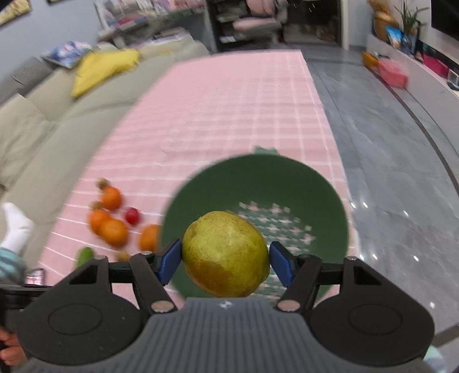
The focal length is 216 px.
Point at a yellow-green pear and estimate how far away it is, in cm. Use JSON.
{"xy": [226, 254], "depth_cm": 11.1}
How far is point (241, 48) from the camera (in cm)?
206.5
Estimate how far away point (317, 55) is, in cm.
183.5
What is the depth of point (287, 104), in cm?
46.9
